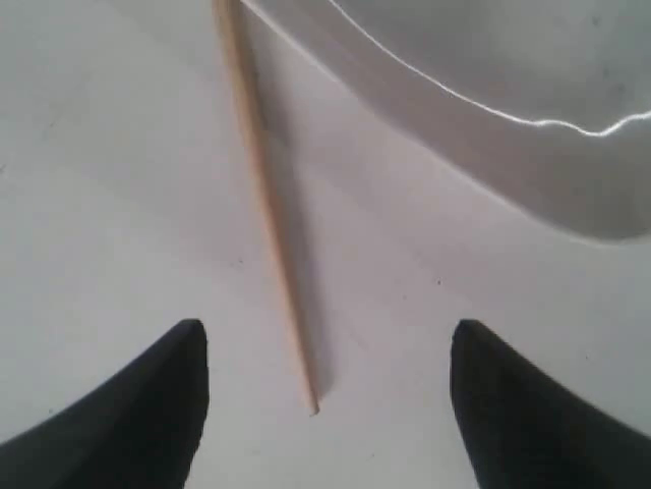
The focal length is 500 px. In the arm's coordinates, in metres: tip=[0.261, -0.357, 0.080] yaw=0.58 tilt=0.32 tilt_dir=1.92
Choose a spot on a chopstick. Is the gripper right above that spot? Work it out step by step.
Chopstick: pixel (265, 213)
Going straight down, the gripper lands at: (317, 309)
Offset right in the picture ≈ -0.017 m
Offset up in the picture ≈ 0.033 m
Picture right, in the arm's axes = (cos(yaw), sin(yaw)) = (cos(0.58), sin(0.58)) = (0.836, 0.548)
Picture up, in the arm's axes = (-sin(yaw), cos(yaw)) = (-0.548, 0.836)
Move = offset right × picture right + offset up × picture up = -0.017 × (0.836, 0.548) + 0.033 × (-0.548, 0.836) = (-0.032, 0.018) m
New position = tip + move = (0.261, -0.357) + (-0.032, 0.018) = (0.229, -0.339) m
Length of the move = √((-0.032)² + 0.018²) = 0.037 m
Lined up (within 0.02 m)? 0.037 ≥ 0.02, so no
